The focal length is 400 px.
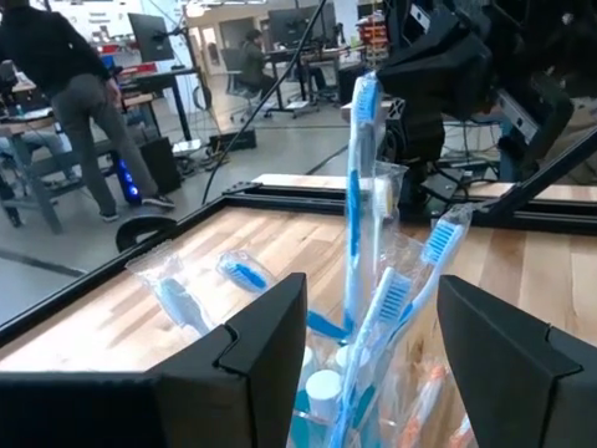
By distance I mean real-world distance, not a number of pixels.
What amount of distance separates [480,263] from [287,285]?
470 millimetres

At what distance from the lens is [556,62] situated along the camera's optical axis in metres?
0.29

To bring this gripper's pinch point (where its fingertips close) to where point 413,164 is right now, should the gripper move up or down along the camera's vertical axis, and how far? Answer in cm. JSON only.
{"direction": "up", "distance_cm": 11.0}

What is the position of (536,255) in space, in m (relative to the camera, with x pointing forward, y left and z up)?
(0.492, -0.307, -0.041)

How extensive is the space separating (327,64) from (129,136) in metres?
2.90

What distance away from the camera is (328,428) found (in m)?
0.23

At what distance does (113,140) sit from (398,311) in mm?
3267

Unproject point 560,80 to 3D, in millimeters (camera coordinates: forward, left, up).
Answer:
(299, -207, 114)

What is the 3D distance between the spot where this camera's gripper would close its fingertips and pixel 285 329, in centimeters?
3.5

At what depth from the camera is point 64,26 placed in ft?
8.99

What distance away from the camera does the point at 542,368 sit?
0.06m

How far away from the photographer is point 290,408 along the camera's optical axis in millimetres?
89

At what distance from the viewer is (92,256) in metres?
2.62

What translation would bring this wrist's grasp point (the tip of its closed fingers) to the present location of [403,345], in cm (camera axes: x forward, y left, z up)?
(28.9, -8.7, -10.3)

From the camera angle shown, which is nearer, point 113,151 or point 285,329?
point 285,329

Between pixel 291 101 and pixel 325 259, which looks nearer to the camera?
pixel 325 259

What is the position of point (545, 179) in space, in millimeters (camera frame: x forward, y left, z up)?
(510, -330, 59)

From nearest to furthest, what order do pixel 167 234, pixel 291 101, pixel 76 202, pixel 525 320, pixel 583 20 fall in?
pixel 525 320 < pixel 583 20 < pixel 167 234 < pixel 76 202 < pixel 291 101

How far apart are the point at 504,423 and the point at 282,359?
0.04 m

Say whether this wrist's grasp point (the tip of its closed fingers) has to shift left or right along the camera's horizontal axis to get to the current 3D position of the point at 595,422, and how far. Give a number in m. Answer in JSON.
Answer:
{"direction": "right", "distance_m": 0.018}

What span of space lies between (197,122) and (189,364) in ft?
15.34

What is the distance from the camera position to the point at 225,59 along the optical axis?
15.069ft

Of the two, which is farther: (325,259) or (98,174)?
(98,174)

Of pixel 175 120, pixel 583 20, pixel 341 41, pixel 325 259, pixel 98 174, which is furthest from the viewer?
pixel 341 41

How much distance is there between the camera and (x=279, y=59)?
15.895 feet

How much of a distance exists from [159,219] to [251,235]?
16.2 centimetres

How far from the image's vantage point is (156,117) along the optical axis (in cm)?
405.5
